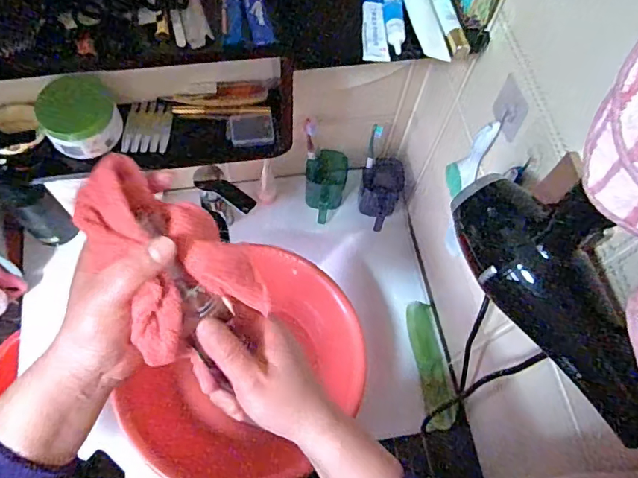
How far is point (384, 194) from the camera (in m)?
0.883
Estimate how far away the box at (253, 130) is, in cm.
69.0
